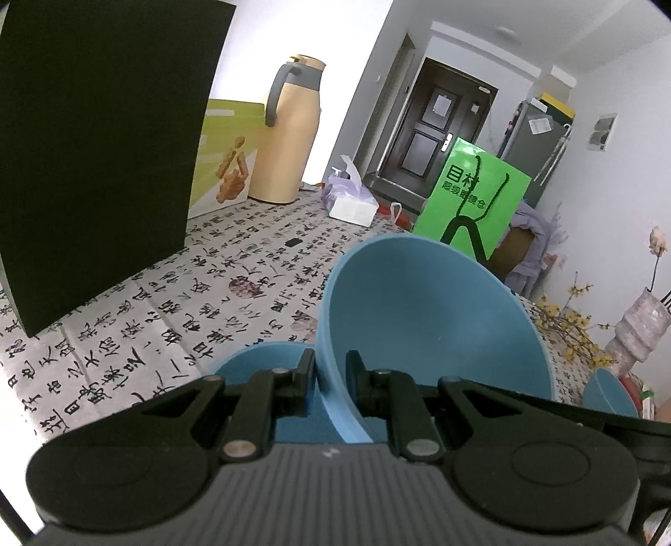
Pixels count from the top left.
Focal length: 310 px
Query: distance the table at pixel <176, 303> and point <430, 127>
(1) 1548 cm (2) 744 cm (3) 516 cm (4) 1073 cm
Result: (3)
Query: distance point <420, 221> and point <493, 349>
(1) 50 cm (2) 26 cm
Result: (1)
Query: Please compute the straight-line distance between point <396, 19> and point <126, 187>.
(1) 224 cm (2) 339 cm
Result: (2)
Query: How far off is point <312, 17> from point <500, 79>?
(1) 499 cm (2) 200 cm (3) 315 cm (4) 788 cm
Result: (3)
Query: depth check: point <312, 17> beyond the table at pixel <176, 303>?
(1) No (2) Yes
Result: (2)
